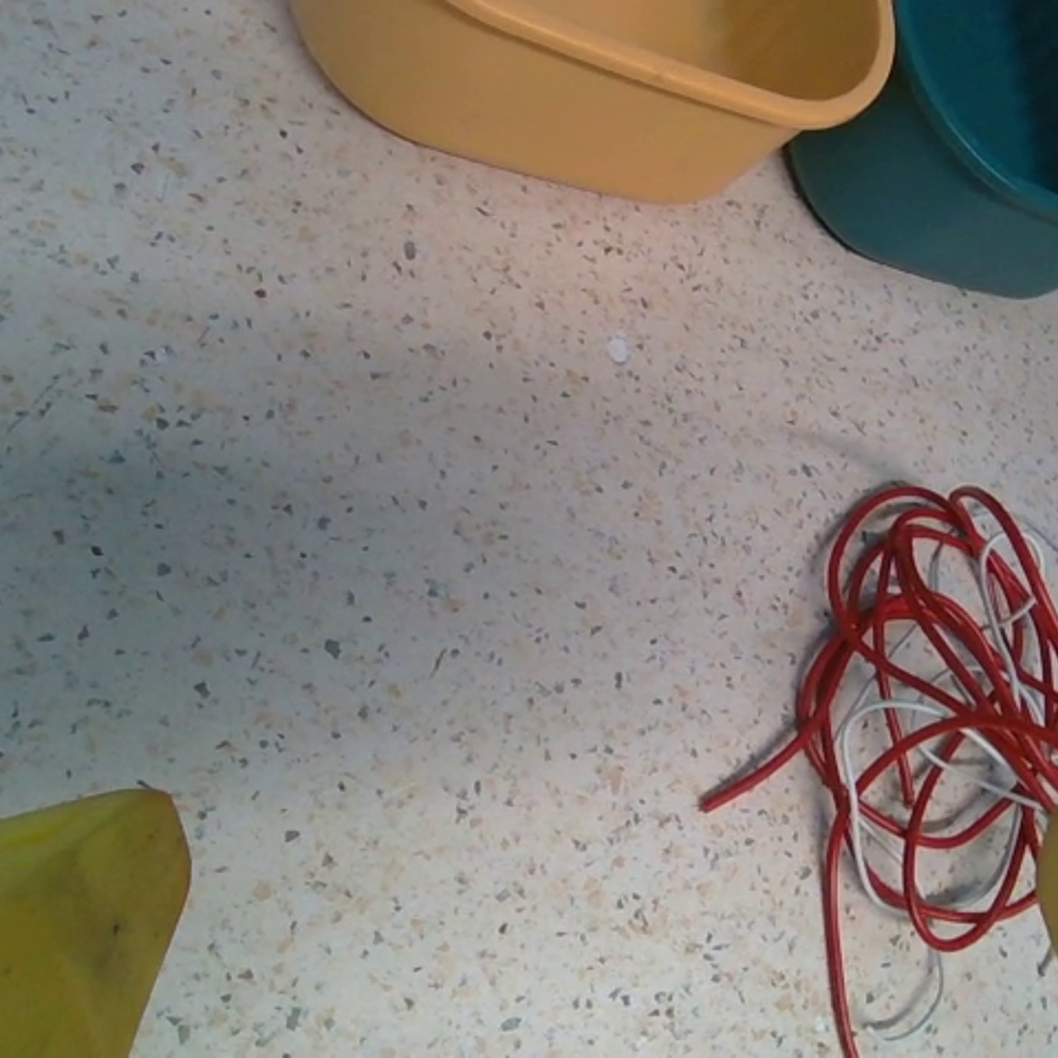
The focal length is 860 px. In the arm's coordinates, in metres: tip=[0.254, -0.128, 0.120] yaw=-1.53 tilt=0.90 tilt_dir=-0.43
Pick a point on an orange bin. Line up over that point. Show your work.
Orange bin: pixel (649, 100)
Spot straight below the gripper: (360, 816)
Error right in the image ≈ 0.040 m
Error up in the image ≈ 0.163 m
Image right, in the arm's axes = (cos(yaw), sin(yaw)) = (cos(-1.53), sin(-1.53)) = (0.041, -0.999)
Image up, in the arm's axes = (-sin(yaw), cos(yaw)) = (0.999, 0.041)
Move = error right × image right + error up × image up = 0.040 × (0.041, -0.999) + 0.163 × (0.999, 0.041) = (0.164, -0.033) m
New position = tip + move = (0.254, -0.128) + (0.164, -0.033) = (0.418, -0.161) m
Length of the move = √(0.164² + (-0.033)²) = 0.167 m
Lined up before the move (within 0.02 m)? 0.167 ≥ 0.02, so no
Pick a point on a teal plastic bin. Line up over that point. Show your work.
Teal plastic bin: pixel (986, 100)
Spot straight below the gripper: (360, 816)
Error right in the image ≈ 0.239 m
Error up in the image ≈ 0.292 m
Image right, in the arm's axes = (cos(yaw), sin(yaw)) = (cos(-1.53), sin(-1.53)) = (0.041, -0.999)
Image up, in the arm's axes = (-sin(yaw), cos(yaw)) = (0.999, 0.041)
Move = error right × image right + error up × image up = 0.239 × (0.041, -0.999) + 0.292 × (0.999, 0.041) = (0.302, -0.227) m
New position = tip + move = (0.254, -0.128) + (0.302, -0.227) = (0.556, -0.355) m
Length of the move = √(0.302² + (-0.227)²) = 0.378 m
Lined up before the move (within 0.02 m)? 0.378 ≥ 0.02, so no
